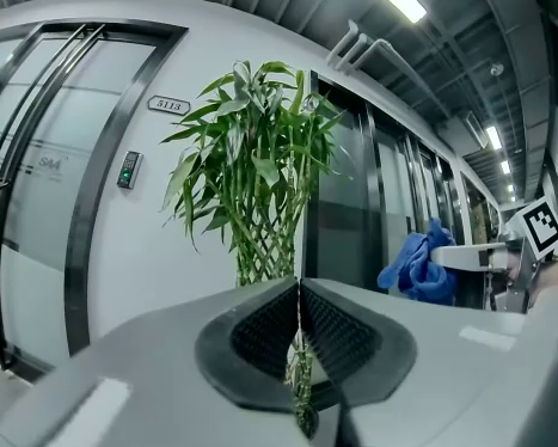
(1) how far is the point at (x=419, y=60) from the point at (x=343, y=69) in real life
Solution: Approximately 109.4 cm
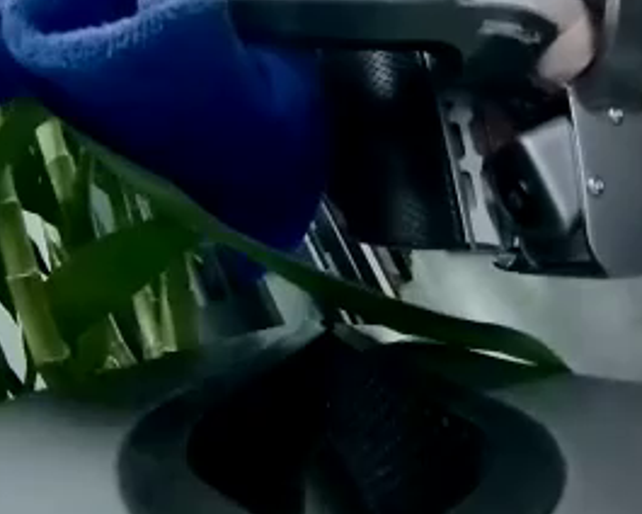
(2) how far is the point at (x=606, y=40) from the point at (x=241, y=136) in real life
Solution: Approximately 11.2 cm
